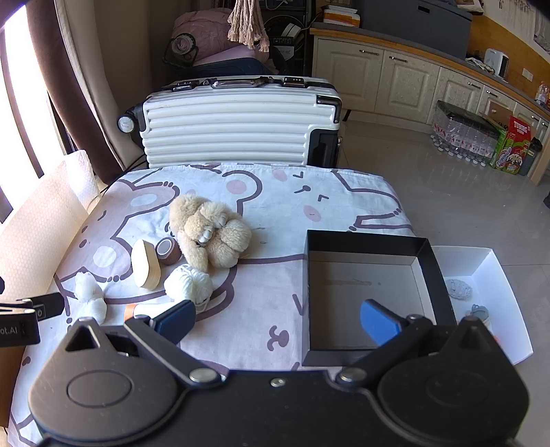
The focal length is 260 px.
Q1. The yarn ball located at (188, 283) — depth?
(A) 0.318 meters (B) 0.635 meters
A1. A

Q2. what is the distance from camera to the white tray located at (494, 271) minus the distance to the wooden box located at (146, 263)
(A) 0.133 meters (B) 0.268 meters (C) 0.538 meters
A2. A

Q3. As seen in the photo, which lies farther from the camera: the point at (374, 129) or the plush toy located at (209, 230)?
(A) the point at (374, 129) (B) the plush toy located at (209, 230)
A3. A

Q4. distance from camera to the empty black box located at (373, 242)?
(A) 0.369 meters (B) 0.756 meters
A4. A

